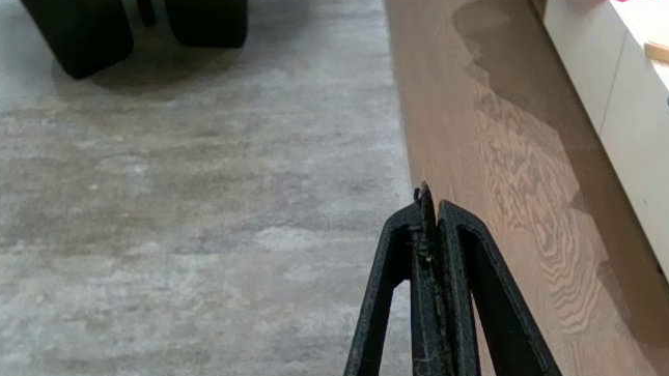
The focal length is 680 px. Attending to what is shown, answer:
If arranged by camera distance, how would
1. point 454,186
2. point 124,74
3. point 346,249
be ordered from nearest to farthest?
point 346,249 < point 454,186 < point 124,74

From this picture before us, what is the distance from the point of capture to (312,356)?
4.380 ft

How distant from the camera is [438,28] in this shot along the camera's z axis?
229.0 cm

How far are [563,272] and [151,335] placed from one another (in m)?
0.898

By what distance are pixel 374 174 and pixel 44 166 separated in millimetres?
875

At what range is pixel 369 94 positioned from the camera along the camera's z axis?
6.612ft

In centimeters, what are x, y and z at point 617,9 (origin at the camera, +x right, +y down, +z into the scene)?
(62.5, -39.1, 149.4)

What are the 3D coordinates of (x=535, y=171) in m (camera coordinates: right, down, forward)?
(0.519, -0.042, 1.723)

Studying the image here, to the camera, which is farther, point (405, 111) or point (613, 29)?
point (405, 111)

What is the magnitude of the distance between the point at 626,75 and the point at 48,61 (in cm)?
173.2

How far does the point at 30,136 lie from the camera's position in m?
1.949

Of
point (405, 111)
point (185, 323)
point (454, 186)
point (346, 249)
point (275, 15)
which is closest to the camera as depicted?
point (185, 323)

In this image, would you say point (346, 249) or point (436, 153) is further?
point (436, 153)

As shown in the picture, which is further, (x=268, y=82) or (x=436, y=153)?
(x=268, y=82)

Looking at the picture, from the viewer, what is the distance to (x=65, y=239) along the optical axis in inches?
64.27

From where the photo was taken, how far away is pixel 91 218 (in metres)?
1.684

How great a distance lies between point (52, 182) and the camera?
5.868ft

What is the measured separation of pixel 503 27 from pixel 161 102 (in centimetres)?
112.6

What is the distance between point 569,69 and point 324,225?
2.658 feet

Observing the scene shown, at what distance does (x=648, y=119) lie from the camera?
1345 millimetres

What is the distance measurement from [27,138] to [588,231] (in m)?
1.514

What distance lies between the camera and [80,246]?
161.2 cm

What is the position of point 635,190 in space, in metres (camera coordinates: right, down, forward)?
(0.652, 0.004, 1.430)
